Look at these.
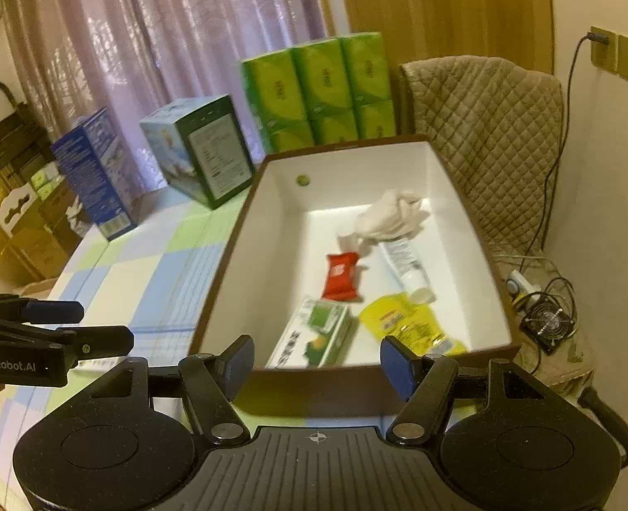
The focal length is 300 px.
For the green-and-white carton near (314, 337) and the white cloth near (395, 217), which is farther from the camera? white cloth
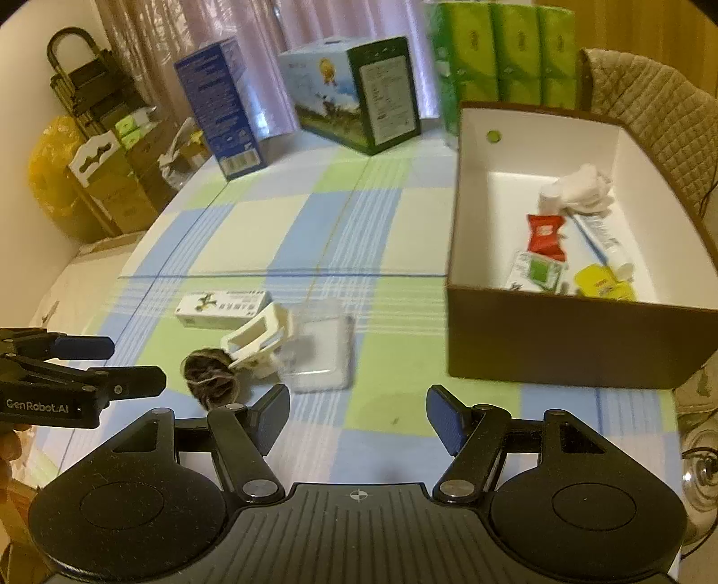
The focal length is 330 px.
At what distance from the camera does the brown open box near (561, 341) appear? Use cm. 20.1
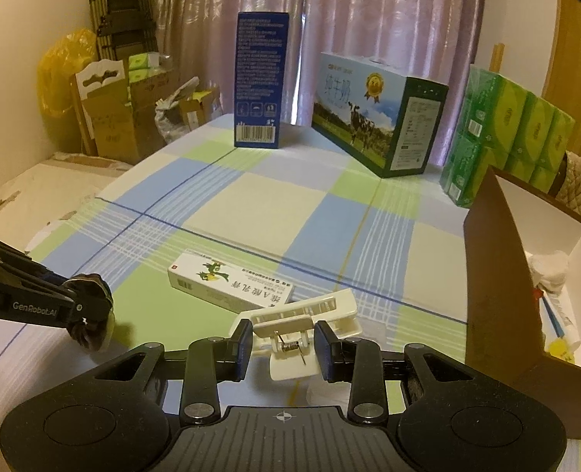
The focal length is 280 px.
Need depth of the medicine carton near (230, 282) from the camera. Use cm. 27.3
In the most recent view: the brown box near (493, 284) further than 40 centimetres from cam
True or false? False.
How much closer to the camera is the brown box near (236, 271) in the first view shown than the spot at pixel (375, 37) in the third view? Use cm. 82.5
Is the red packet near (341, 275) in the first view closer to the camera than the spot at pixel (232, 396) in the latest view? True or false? False.
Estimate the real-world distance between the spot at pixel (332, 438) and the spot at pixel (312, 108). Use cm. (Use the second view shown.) 62.2
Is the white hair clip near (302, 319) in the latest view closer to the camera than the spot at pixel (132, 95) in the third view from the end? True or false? True.
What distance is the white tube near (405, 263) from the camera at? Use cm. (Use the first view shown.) 37.6
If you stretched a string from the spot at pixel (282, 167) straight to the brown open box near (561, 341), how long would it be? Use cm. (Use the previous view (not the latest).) 57.2
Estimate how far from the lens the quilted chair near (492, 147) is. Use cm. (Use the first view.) 59.6
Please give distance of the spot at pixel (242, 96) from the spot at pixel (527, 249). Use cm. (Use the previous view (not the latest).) 55.7
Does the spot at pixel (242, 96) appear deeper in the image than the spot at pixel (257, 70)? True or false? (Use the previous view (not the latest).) False.
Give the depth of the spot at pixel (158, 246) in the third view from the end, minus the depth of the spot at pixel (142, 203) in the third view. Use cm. 15.7
